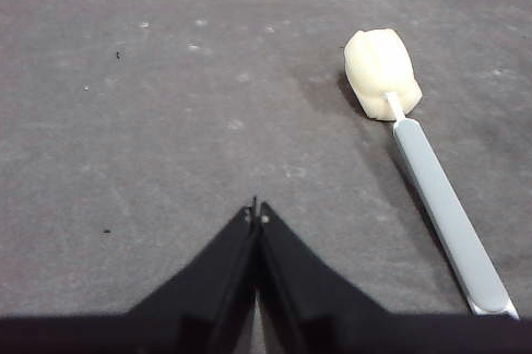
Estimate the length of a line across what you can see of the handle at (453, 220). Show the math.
Physical span ≈ 1.9 cm
Edges: (436, 229), (465, 215)
Span in the image = sqrt((465 - 436)^2 + (229 - 215)^2) = 32 px
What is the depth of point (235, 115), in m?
0.41
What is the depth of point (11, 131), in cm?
37.5
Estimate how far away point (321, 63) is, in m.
0.50
